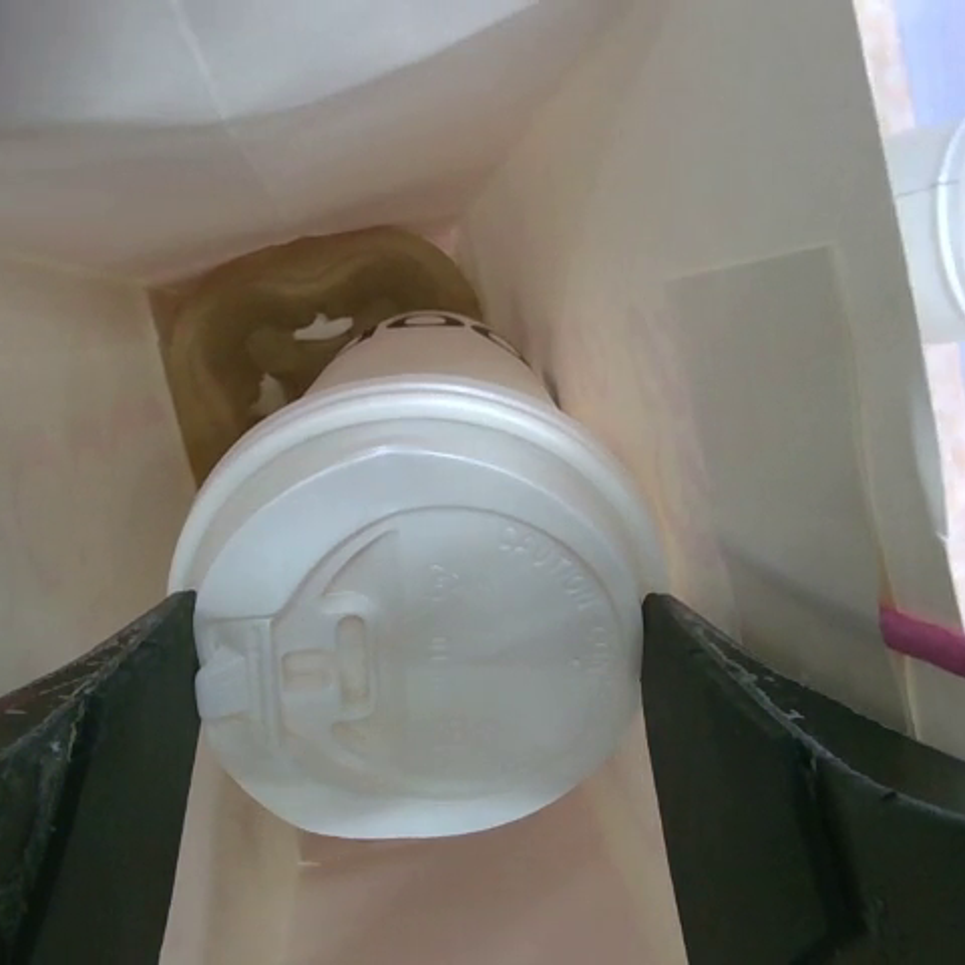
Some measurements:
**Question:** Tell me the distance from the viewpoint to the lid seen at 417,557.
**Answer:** 0.135 metres

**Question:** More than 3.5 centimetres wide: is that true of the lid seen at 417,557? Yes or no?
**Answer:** yes

